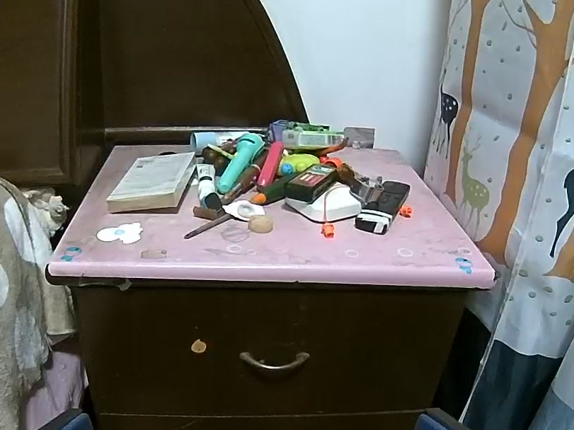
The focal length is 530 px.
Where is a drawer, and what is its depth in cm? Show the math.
Location: (214, 347)
Edges: (81, 349), (448, 349)
Apparent size = 448 - 81 = 367 px
True size ≈ 43.4 cm
Depth = focal length * true size / apparent size = 530 * 43.4 / 367 = 62.7 cm
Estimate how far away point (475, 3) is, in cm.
52.1
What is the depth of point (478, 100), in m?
0.558
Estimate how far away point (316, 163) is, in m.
0.697
